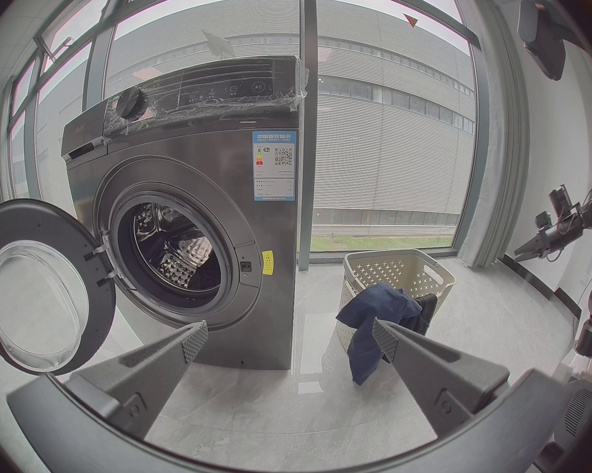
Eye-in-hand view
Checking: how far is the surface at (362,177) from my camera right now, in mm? Approximately 1057mm
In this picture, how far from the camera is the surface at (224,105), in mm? Approximately 209mm
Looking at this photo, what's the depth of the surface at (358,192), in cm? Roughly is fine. Approximately 110cm
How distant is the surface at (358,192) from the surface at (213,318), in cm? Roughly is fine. Approximately 105cm
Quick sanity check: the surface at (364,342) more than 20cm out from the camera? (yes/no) Yes
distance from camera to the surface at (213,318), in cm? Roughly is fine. Approximately 41cm
